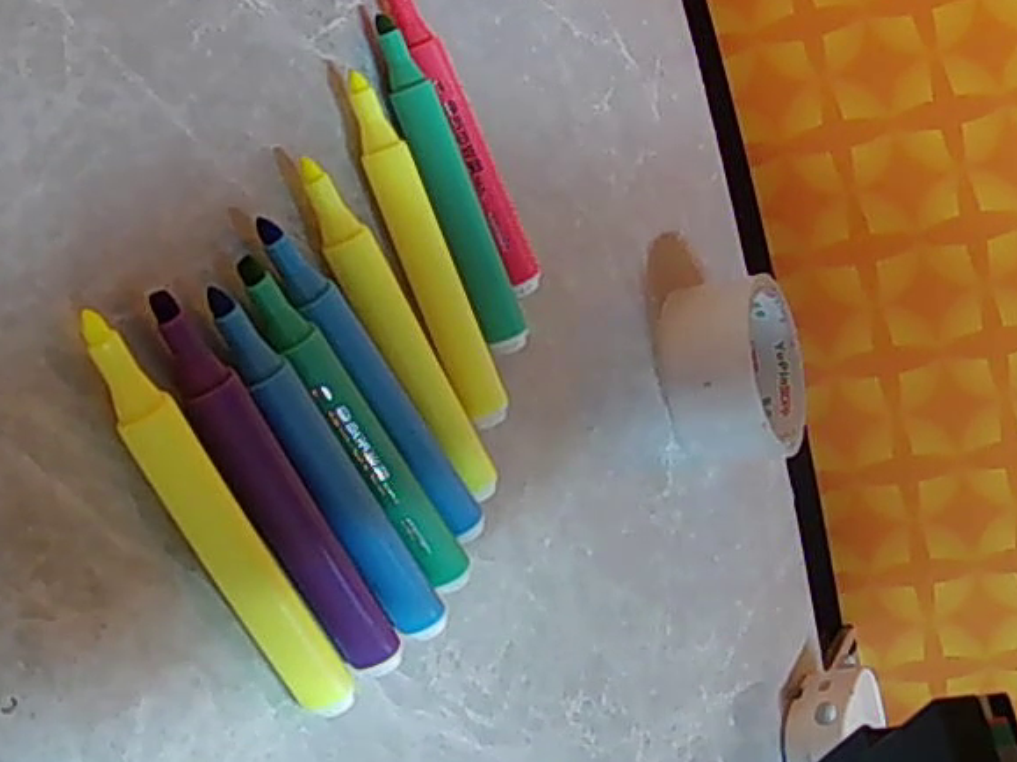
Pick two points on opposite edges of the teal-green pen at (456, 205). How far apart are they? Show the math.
Physical size ~ 12.1 cm
Edge pixels: (378, 17), (516, 350)
Size in the image = sqrt((516 - 378)**2 + (350 - 17)**2) = 360 px
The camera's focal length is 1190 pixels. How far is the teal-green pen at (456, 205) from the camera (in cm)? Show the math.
Distance from the camera = focal length * physical size / size in the image = 1190 * 12.1 / 360 = 40.0 cm
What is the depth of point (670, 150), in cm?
61.4
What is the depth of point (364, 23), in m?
0.38
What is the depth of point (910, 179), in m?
0.72
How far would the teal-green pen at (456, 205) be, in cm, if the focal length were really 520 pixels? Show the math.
Distance from the camera = focal length * physical size / size in the image = 520 * 12.1 / 360 = 17.5 cm
